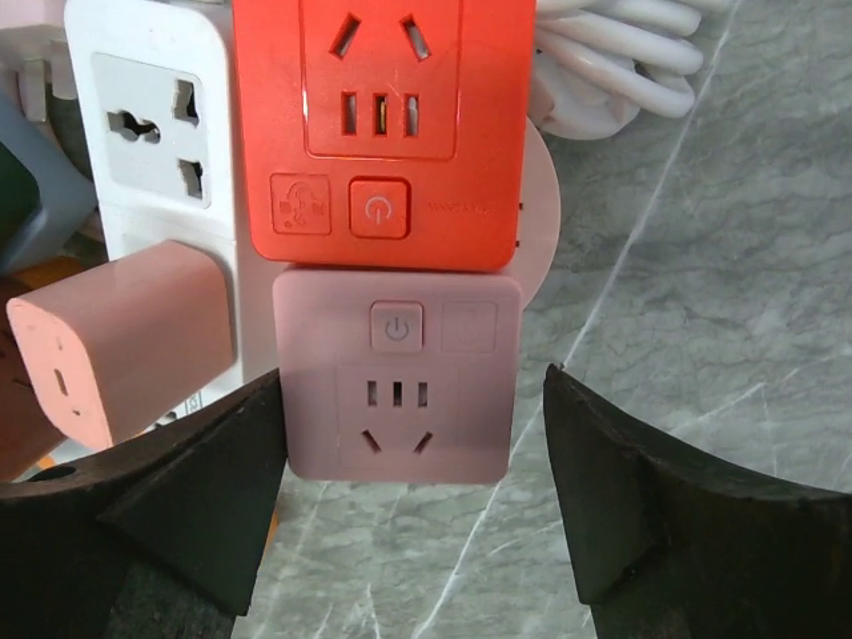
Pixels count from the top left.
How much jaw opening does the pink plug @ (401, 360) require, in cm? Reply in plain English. The estimated width of the pink plug @ (401, 360) is 6 cm.
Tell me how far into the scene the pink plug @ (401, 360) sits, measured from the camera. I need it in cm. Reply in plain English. From the lens, the pink plug @ (401, 360) is about 13 cm away.
